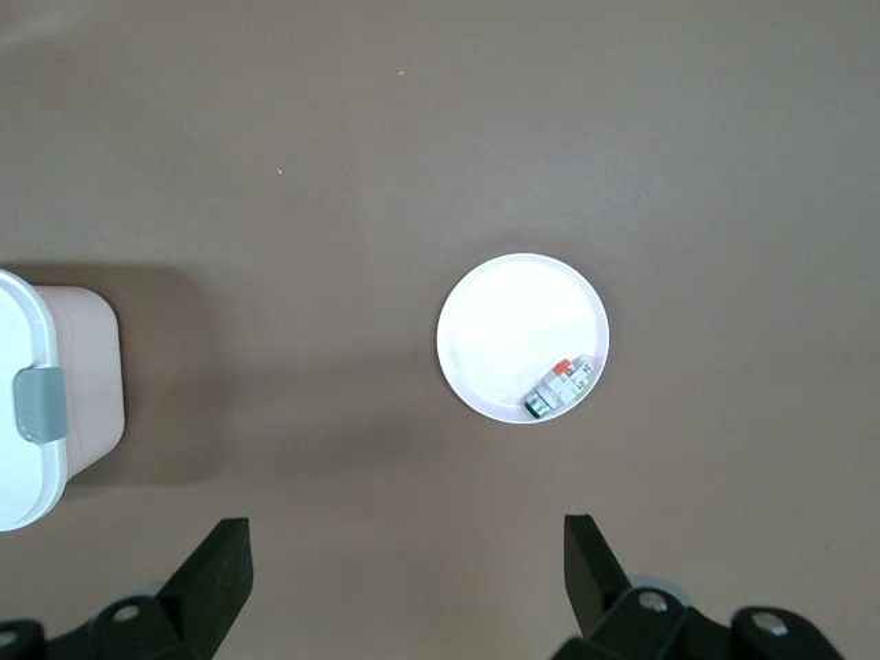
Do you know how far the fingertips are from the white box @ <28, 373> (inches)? 17.6
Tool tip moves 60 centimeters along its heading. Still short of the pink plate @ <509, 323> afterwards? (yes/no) no
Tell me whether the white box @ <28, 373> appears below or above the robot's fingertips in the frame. above
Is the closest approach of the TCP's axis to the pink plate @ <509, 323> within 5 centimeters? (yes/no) no
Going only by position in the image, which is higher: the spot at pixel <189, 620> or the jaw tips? the jaw tips
